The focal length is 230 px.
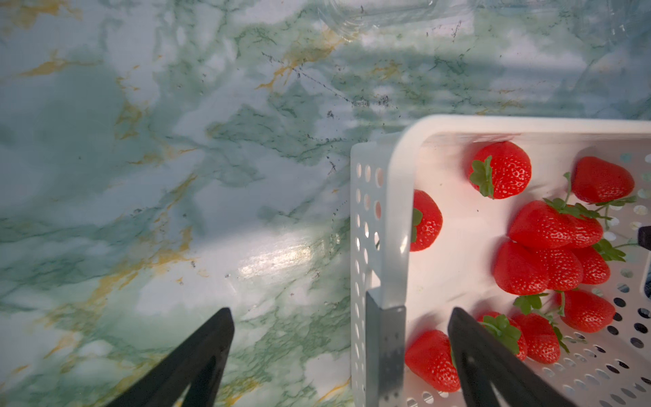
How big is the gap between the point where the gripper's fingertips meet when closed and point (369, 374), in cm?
4.0

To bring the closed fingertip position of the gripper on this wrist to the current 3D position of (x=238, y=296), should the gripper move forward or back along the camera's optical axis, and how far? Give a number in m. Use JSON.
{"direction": "forward", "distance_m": 0.058}

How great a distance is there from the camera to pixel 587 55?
0.212m

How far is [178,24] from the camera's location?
0.390 feet

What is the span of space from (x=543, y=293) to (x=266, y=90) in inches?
12.51

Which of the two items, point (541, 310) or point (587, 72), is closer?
point (587, 72)

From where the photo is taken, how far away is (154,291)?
13.7 cm

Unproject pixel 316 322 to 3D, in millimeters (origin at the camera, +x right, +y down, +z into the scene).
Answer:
(-14, 93, 175)

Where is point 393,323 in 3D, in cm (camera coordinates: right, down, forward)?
(2.5, 5.3, 10.0)

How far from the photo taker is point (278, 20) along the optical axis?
5.20 inches

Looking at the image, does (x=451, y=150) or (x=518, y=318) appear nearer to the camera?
(x=451, y=150)

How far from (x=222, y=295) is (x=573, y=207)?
11.55 inches

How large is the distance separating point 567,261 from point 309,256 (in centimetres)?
22.5

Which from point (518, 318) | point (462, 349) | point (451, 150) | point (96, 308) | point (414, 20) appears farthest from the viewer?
point (518, 318)

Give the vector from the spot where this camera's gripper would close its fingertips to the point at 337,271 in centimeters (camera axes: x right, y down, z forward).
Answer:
(0.2, 0.6, 7.7)

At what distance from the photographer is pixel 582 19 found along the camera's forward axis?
0.203 meters

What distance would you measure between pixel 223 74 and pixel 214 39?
17mm

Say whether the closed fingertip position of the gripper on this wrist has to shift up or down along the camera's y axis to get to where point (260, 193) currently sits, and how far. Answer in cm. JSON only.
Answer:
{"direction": "up", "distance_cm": 5.0}

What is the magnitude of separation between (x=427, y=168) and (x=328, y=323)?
0.137 meters

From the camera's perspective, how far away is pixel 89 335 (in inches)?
5.17

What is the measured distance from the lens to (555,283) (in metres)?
0.204

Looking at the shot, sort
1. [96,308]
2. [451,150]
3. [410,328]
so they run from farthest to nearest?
1. [410,328]
2. [451,150]
3. [96,308]

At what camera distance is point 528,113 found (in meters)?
0.201

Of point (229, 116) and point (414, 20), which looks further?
point (414, 20)

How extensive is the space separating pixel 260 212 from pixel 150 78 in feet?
0.289

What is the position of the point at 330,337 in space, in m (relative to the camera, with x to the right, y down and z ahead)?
(-0.004, 0.108, 0.181)

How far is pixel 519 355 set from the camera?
20.1 centimetres
